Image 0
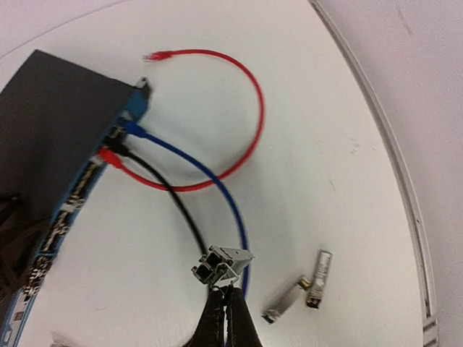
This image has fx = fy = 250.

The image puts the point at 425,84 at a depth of 21.5 centimetres.
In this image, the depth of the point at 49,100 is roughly 27.6 centimetres.
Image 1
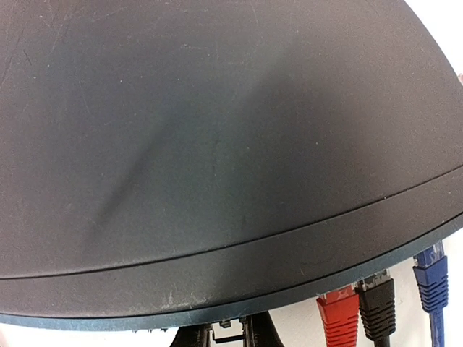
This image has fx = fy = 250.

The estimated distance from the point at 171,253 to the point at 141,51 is 8.5 centimetres.
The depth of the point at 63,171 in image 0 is 24.1 centimetres.
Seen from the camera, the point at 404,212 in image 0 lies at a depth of 25.0 centimetres.
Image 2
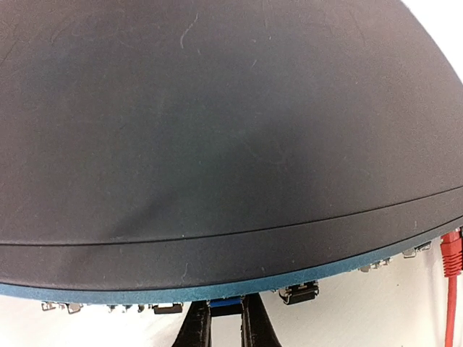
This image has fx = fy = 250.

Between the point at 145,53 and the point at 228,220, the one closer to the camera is the point at 228,220.
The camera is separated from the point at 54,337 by 9.1 centimetres.
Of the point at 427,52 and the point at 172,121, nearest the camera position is the point at 172,121.
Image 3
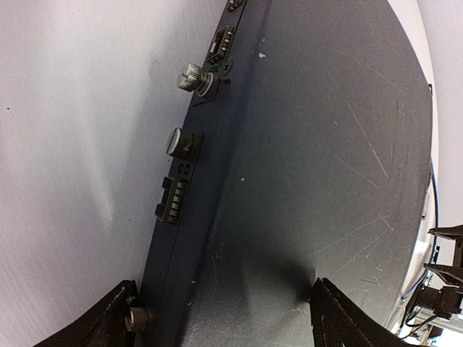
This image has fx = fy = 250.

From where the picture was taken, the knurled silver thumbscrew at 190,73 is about 8.2 centimetres away.
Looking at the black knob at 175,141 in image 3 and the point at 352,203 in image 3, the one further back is the point at 352,203 in image 3.
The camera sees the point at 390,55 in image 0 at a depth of 25.7 centimetres.
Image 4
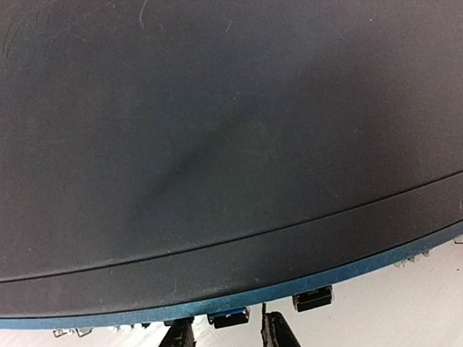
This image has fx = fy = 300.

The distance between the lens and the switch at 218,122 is 9.5 centimetres.
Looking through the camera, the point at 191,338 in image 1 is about 6.1 centimetres away.
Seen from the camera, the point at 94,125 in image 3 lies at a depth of 8.3 centimetres.
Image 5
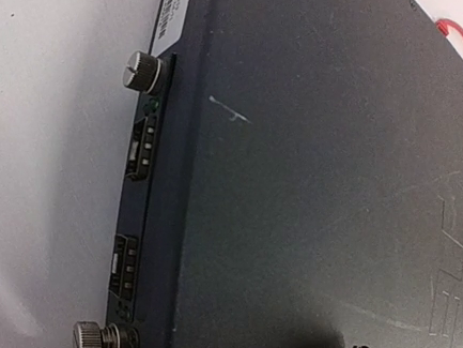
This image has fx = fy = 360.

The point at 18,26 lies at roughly 8.8 centimetres from the camera.
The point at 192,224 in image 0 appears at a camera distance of 25.1 centimetres.
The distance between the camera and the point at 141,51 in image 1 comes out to 9.7 centimetres.
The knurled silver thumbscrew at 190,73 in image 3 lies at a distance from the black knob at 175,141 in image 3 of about 2.5 centimetres.
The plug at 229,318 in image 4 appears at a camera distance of 9.2 centimetres.
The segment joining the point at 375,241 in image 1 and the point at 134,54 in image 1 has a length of 12.0 centimetres.
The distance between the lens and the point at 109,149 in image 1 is 8.5 centimetres.
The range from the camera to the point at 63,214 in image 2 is 7.5 centimetres.
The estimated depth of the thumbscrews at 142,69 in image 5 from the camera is 8.5 centimetres.
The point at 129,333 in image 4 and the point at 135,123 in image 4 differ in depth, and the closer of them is the point at 135,123 in image 4.
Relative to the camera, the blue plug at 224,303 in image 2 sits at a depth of 7.9 centimetres.
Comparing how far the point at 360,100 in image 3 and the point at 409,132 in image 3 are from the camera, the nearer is the point at 360,100 in image 3.
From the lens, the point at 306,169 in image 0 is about 27.4 centimetres away.
